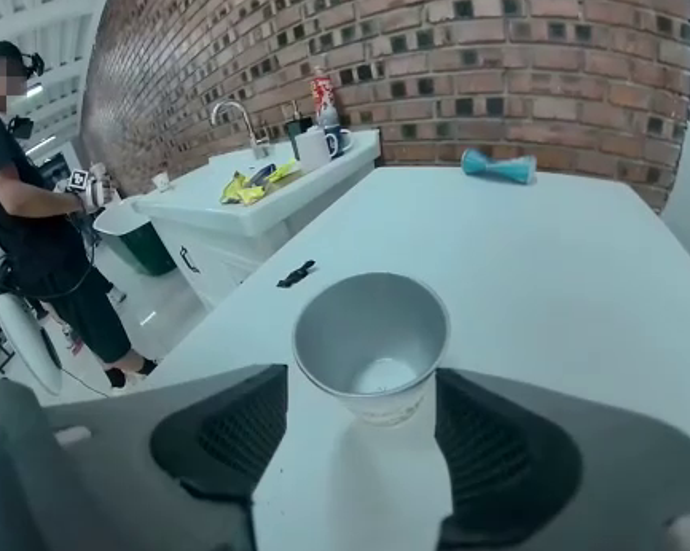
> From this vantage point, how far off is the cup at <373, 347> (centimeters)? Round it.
Depth: 17 cm.
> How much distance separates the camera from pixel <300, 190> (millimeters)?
It's roughly 450 mm from the lens.
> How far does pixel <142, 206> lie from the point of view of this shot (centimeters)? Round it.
76 cm.
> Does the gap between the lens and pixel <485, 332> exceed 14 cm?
Yes
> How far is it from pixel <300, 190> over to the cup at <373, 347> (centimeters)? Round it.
Just about 37 cm.
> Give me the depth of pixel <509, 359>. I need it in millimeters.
It's about 163 mm away.
